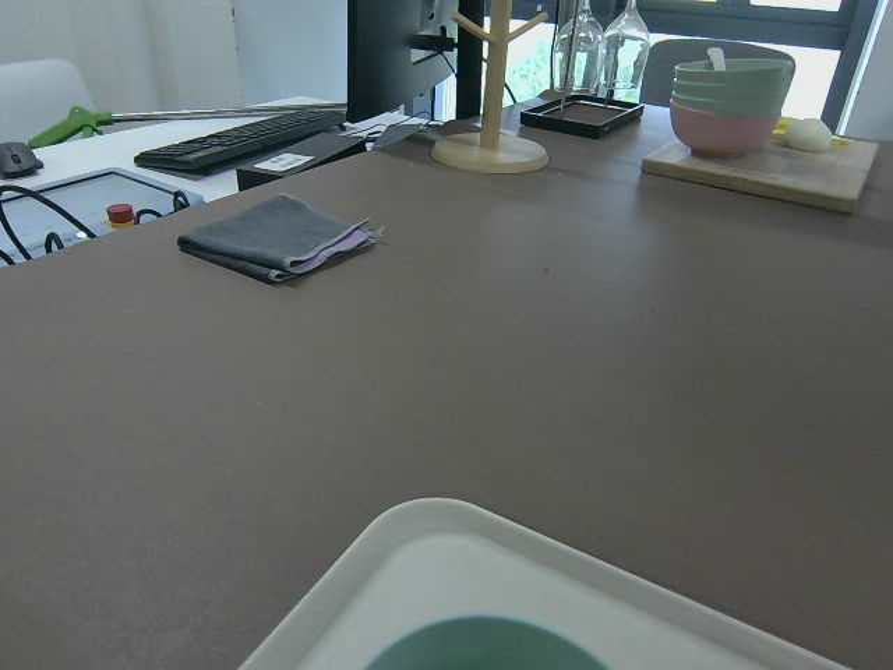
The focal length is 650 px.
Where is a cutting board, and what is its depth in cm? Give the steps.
Position in the image: (826, 180)
Edge pixels: (645, 172), (865, 176)
Span in the image = sqrt((865 - 645)**2 + (176 - 172)**2) = 220 px
Real span ~ 25.9 cm
Depth = focal length * real span / span in the image = 650 * 25.9 / 220 = 76.5 cm
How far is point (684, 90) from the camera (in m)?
0.782
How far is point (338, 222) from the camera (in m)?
0.590
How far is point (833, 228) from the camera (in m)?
0.657
